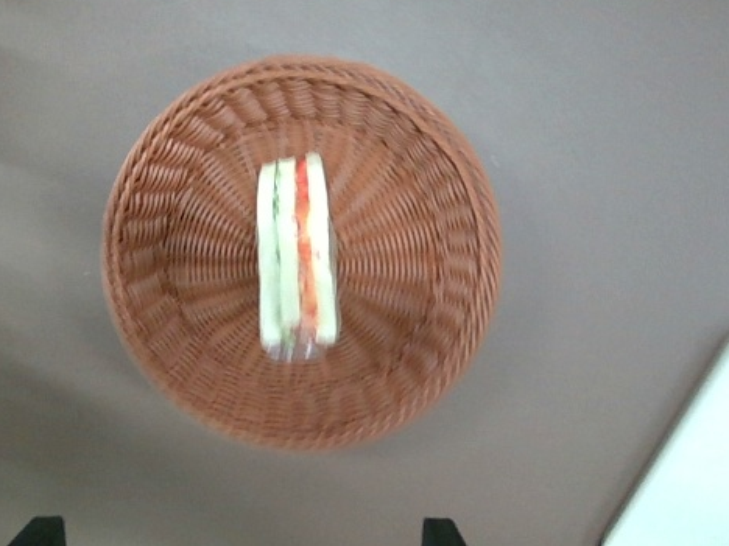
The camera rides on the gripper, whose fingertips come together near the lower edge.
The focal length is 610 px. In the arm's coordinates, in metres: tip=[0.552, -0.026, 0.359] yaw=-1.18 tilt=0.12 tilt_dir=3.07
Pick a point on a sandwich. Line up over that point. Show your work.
Sandwich: at (296, 273)
Spot straight below the gripper: (292, 317)
Offset right in the image ~ 0.003 m
Offset up in the image ~ 0.025 m
Image right, in the arm's axes = (cos(yaw), sin(yaw)) = (cos(-1.18), sin(-1.18)) = (0.381, -0.925)
Image up, in the arm's axes = (-sin(yaw), cos(yaw)) = (0.925, 0.381)
Move = offset right * image right + offset up * image up = 0.003 * (0.381, -0.925) + 0.025 * (0.925, 0.381) = (0.024, 0.007) m
Goal = tip + move = (0.552, -0.026) + (0.024, 0.007) = (0.576, -0.019) m
Length of the move = sqrt(0.024**2 + 0.007**2) = 0.025 m
Lined up before the move (within 0.02 m)? 0.025 >= 0.02, so no
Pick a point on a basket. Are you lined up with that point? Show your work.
Basket: at (165, 349)
Spot straight below the gripper: (292, 317)
Offset right in the image ~ -0.108 m
Offset up in the image ~ -0.051 m
Image right, in the arm's axes = (cos(yaw), sin(yaw)) = (cos(-1.18), sin(-1.18)) = (0.381, -0.925)
Image up, in the arm's axes = (-sin(yaw), cos(yaw)) = (0.925, 0.381)
Move = offset right * image right + offset up * image up = -0.108 * (0.381, -0.925) + (-0.051) * (0.925, 0.381) = (-0.088, 0.080) m
Goal = tip + move = (0.552, -0.026) + (-0.088, 0.080) = (0.464, 0.054) m
Length of the move = sqrt((-0.088)**2 + 0.080**2) = 0.119 m
Lined up (within 0.02 m)? 0.119 >= 0.02, so no
